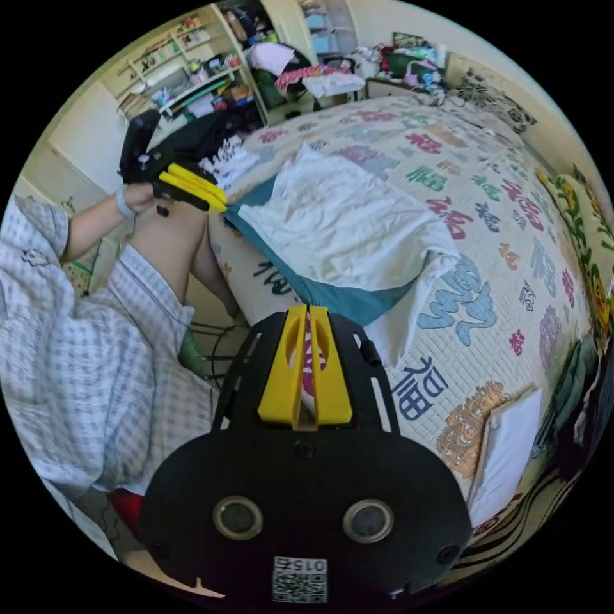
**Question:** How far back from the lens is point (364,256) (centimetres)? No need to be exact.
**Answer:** It's about 32 cm away.

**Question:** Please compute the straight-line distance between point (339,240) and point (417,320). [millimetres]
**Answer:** ~209 mm

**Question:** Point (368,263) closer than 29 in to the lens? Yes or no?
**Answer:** yes

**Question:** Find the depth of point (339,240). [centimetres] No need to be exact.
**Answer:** 34 cm or so.

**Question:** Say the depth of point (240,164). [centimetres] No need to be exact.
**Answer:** Roughly 47 cm from the viewpoint.

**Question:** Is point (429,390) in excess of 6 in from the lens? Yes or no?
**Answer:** yes

